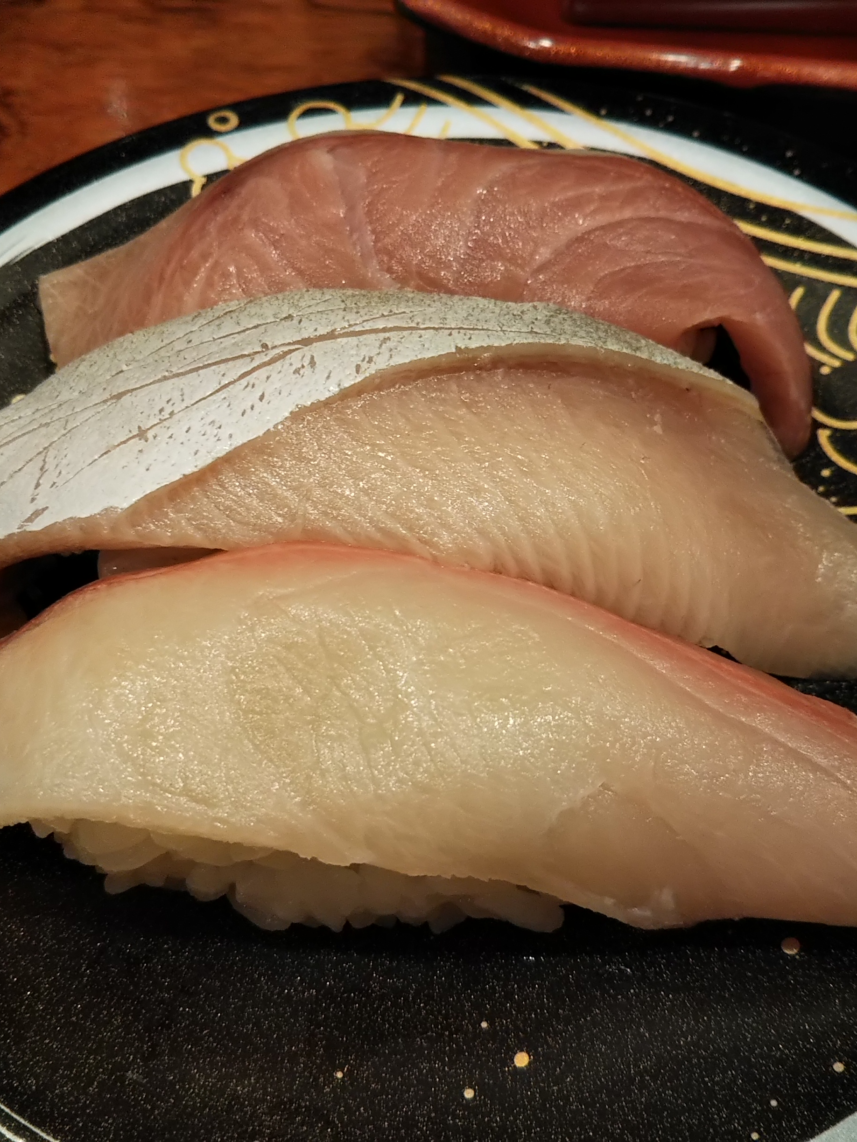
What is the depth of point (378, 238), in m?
0.128
